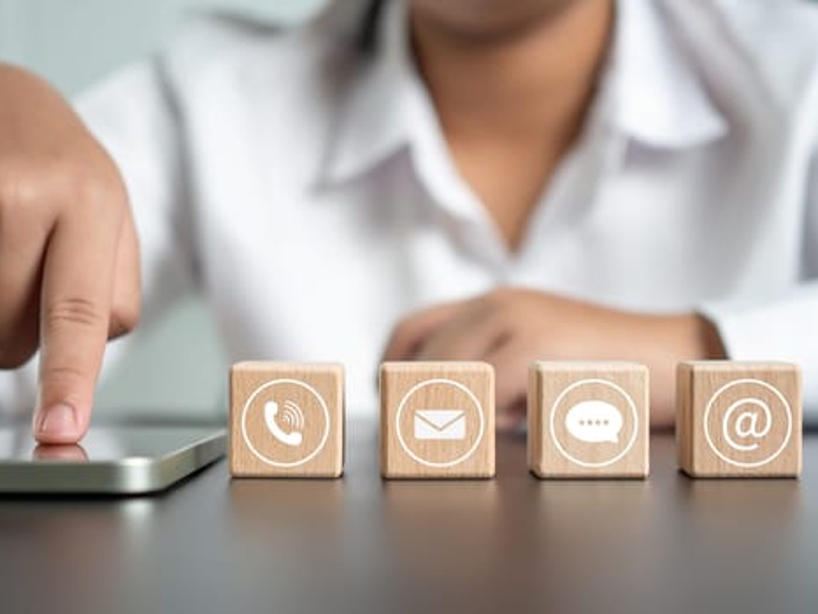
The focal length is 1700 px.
- the light wooden block at 739,420 depth: 0.44 m.
- the light wooden block at 739,420 distance from the smartphone at 50,462: 0.18 m.
- the light wooden block at 739,420 width: 0.03 m.
